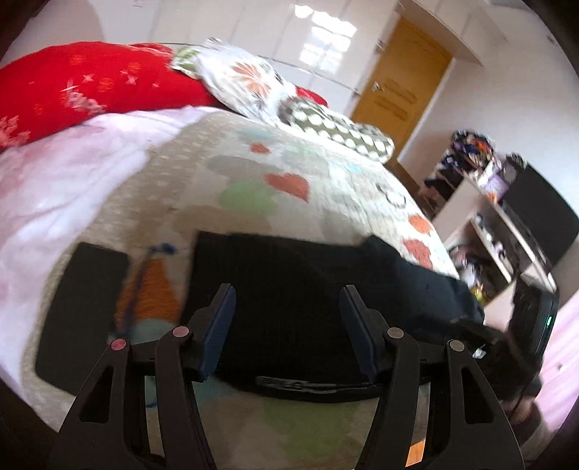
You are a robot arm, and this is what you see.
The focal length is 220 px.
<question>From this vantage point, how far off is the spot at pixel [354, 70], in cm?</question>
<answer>165</answer>
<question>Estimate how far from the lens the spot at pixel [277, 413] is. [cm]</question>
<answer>15</answer>
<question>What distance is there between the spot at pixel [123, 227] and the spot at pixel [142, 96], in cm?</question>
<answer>45</answer>
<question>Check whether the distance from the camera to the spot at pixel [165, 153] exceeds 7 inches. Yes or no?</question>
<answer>Yes</answer>
